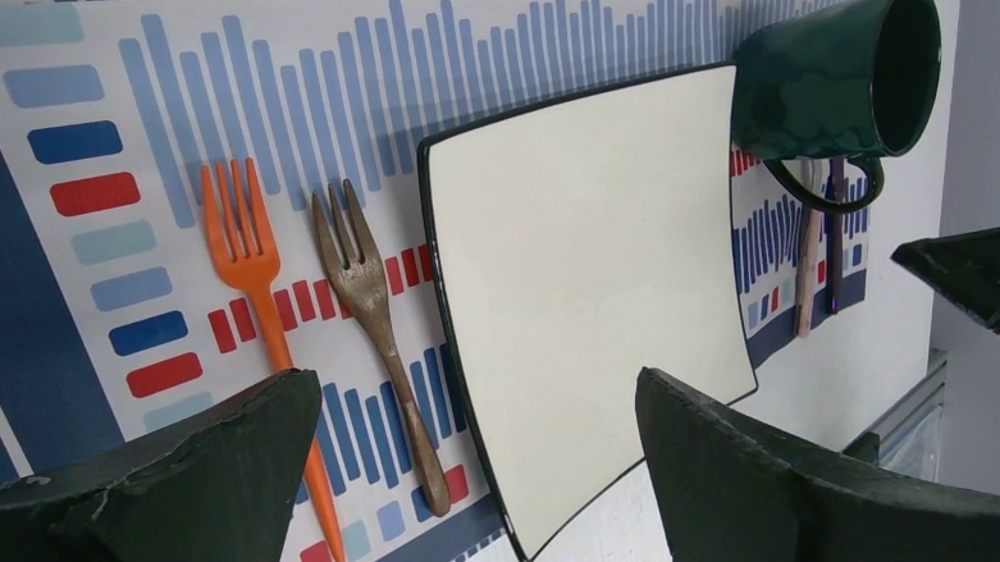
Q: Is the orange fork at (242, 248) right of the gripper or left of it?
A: left
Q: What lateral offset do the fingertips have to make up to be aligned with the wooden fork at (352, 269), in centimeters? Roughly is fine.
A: left by 5 centimeters
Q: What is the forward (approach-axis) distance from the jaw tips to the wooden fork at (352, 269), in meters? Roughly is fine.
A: 0.08 meters
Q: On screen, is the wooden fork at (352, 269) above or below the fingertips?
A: above
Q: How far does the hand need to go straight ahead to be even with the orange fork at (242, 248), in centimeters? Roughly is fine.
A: 7 centimeters
